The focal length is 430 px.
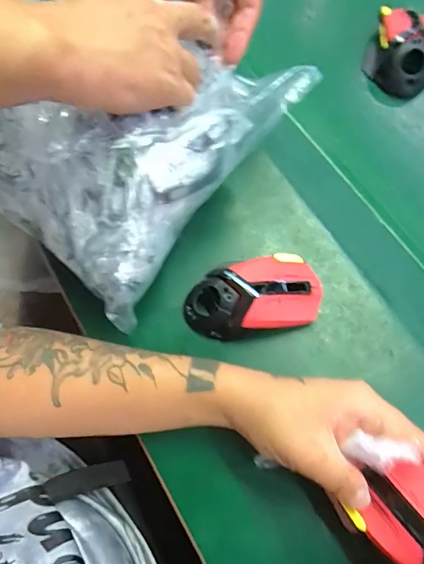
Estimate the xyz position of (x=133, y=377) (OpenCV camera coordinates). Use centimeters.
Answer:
(-6.0, 7.2, 31.7)

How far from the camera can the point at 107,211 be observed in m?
0.334

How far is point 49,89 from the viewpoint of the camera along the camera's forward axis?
268 mm

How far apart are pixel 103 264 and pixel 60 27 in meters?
0.156

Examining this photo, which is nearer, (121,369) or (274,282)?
(121,369)

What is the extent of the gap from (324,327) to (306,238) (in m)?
0.089

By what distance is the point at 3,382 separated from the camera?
12.32 inches

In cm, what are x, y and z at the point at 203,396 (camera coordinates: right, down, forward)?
(-0.7, 8.4, 30.8)

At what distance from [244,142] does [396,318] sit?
8.03 inches

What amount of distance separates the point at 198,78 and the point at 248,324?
0.203 m

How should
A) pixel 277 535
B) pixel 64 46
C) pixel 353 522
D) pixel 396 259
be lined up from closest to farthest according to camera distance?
pixel 64 46 → pixel 353 522 → pixel 277 535 → pixel 396 259

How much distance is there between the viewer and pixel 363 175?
445 mm

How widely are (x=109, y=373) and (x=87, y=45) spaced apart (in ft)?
0.721

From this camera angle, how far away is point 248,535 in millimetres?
321

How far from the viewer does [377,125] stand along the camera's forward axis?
46.2 cm

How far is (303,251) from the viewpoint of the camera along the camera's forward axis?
1.356 feet

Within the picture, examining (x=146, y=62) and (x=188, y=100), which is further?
(x=188, y=100)

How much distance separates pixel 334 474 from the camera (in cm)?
27.7

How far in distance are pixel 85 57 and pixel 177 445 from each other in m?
0.286

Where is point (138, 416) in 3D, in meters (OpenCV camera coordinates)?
(-0.057, 0.106, 0.325)

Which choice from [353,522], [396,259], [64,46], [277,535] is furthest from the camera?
[396,259]

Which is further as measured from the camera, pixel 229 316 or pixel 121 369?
pixel 229 316

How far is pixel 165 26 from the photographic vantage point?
311mm
